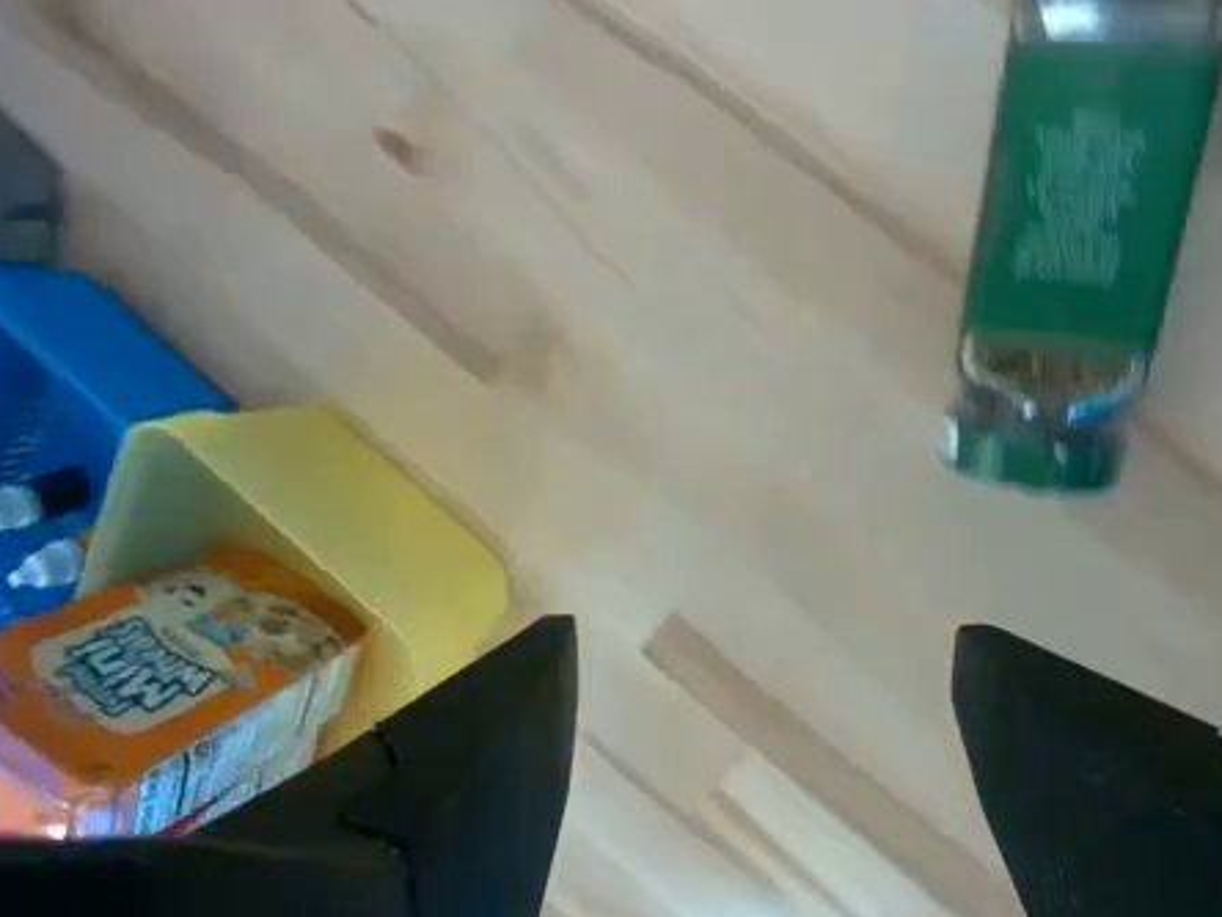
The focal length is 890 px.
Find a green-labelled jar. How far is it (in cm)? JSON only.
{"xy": [1116, 56], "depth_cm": 17.7}
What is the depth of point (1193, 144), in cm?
17.8
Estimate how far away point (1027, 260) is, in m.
0.195
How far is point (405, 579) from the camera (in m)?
0.284
